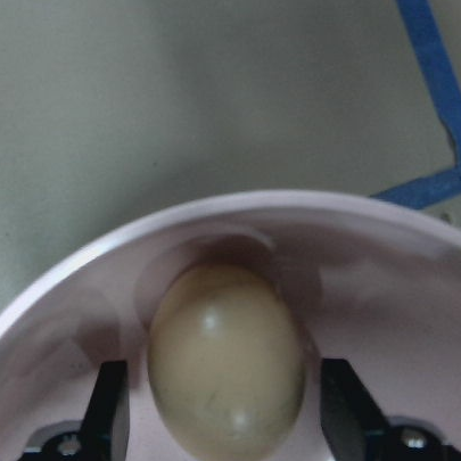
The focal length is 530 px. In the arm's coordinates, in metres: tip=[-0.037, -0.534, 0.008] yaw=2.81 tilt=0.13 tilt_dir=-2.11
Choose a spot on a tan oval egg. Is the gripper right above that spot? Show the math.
Tan oval egg: pixel (225, 369)
Going straight down, the gripper lands at: (222, 390)
Gap right in the image ≈ 0.000 m
Gap up in the image ≈ 0.013 m
Image right, in the arm's axes = (cos(yaw), sin(yaw)) = (cos(2.81), sin(2.81)) = (-0.946, 0.326)
Image up, in the arm's axes = (-sin(yaw), cos(yaw)) = (-0.326, -0.946)
Move = gap right × image right + gap up × image up = 0.000 × (-0.946, 0.326) + 0.013 × (-0.326, -0.946) = (-0.004, -0.012) m
Target = tip + move = (-0.037, -0.534) + (-0.004, -0.012) = (-0.041, -0.546) m
Distance to move = √((-0.004)² + (-0.012)²) = 0.013 m
Lined up (within 0.02 m)? 0.013 < 0.02, so yes
